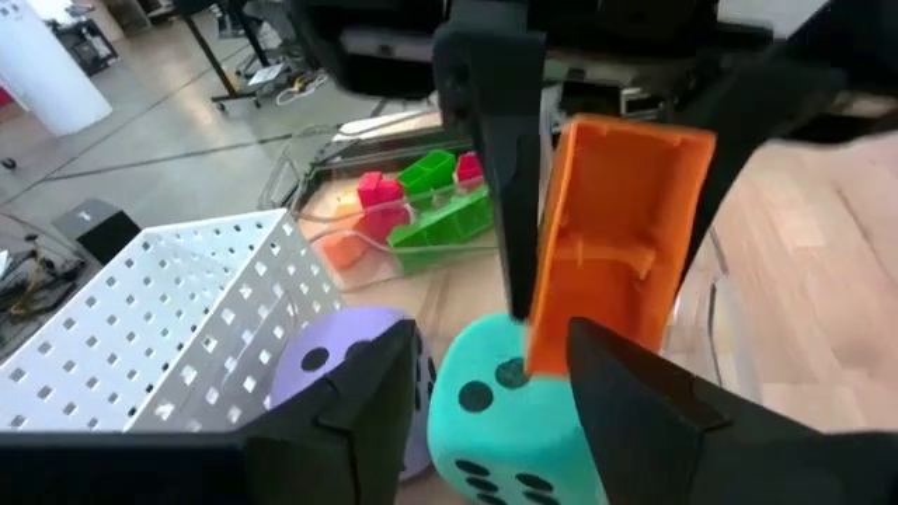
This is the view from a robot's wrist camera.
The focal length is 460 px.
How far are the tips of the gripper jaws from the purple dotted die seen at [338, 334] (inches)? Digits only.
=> 6.9
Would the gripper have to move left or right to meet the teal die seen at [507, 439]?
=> right
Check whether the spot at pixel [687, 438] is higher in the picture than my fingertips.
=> no
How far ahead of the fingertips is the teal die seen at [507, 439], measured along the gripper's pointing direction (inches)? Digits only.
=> 2.2
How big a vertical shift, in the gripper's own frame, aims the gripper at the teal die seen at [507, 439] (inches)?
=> 3.3 down
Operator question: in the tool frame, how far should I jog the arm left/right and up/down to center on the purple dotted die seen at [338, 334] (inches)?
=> 3.0 left, 3.1 down
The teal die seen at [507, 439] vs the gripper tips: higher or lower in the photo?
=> lower
